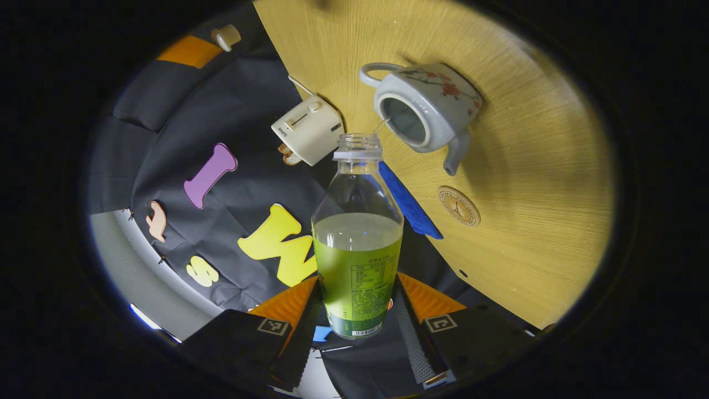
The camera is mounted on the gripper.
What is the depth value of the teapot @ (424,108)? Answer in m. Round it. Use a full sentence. From the lens, the teapot @ (424,108) is about 0.10 m away.
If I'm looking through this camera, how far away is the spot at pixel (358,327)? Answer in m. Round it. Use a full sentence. The estimated depth of the spot at pixel (358,327) from the camera is 0.10 m.
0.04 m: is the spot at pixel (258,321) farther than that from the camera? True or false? true
